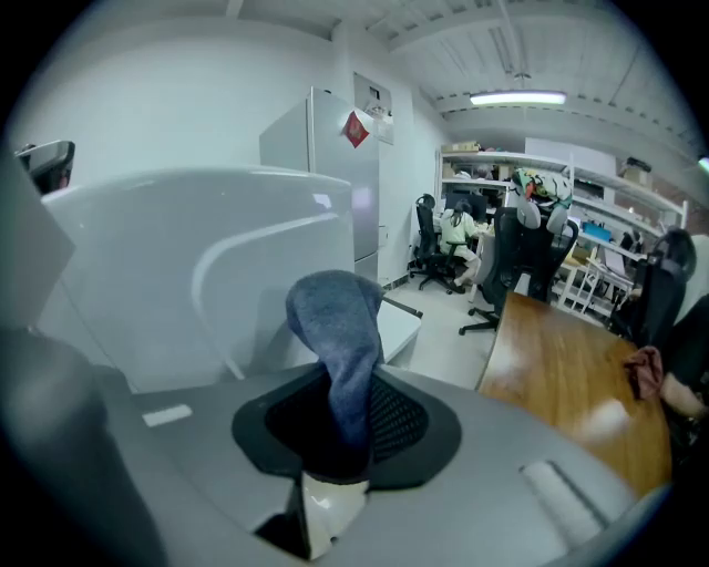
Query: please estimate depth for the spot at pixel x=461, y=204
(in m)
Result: 1.697 metres
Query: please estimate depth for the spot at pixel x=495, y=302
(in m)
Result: 0.962 metres
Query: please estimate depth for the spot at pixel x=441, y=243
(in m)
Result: 1.867 metres
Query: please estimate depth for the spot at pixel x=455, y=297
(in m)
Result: 1.822 metres
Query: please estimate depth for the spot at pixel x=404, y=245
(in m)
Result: 1.940 metres
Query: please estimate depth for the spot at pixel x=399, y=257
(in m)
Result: 1.919 metres
